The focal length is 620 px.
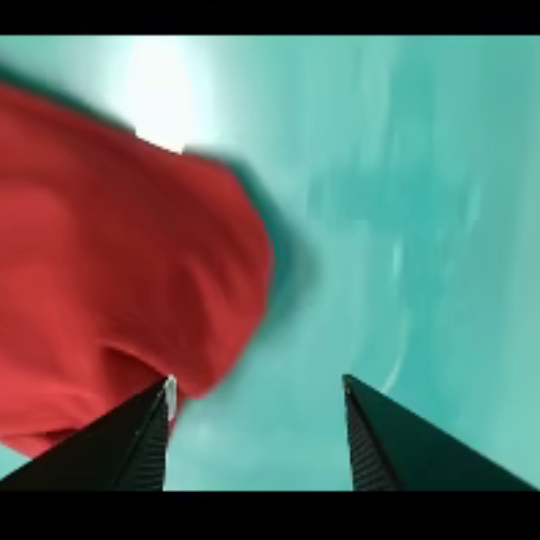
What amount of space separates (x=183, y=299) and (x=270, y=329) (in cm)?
5.4

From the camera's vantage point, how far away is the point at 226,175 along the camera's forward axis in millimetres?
305

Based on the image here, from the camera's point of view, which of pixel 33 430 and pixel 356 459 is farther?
pixel 33 430

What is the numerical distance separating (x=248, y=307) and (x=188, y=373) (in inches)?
1.74

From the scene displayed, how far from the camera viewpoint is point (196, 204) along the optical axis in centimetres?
29.9

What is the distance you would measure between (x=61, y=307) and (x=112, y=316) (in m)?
0.03

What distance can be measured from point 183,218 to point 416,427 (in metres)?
0.19

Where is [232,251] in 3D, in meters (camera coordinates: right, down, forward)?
(-0.019, -0.009, 0.304)

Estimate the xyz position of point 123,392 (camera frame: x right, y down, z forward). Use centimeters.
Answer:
(-7.1, 5.9, 29.5)

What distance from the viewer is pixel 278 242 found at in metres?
0.32

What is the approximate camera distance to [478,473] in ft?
0.36

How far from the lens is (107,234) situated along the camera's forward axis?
0.28m

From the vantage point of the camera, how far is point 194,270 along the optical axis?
0.30 m

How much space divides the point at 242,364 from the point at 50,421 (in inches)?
4.16

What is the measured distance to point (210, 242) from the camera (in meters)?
0.30

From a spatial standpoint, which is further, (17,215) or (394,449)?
(17,215)

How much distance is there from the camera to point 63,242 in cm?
28.4

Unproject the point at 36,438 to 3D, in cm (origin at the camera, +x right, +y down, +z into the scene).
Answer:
(-12.5, 9.0, 32.2)

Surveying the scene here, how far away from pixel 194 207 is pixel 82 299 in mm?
69

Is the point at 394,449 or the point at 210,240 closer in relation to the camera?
the point at 394,449

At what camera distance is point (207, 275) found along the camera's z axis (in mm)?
301
